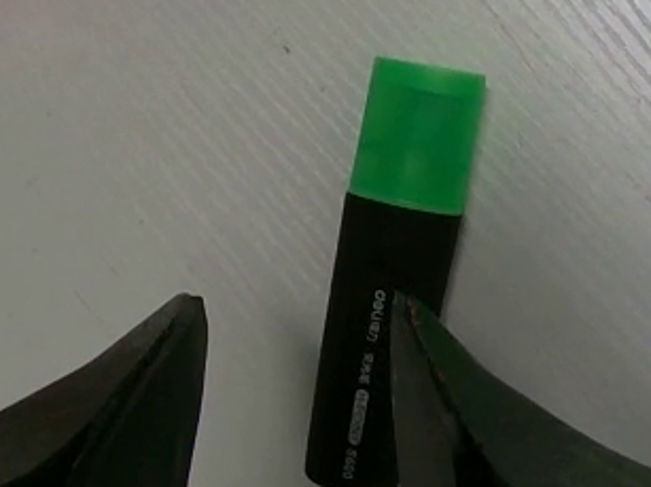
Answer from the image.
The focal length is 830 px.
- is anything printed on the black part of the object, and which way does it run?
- Yes, there's pale lettering running lengthwise along it.
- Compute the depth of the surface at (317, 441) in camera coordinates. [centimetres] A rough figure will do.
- Roughly 21 cm.
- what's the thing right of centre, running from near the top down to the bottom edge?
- It looks like a highlighter or marker pen with its cap on.
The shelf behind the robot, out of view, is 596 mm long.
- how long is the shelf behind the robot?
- 596 mm
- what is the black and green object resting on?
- It's lying on a pale, faintly streaked flat surface.
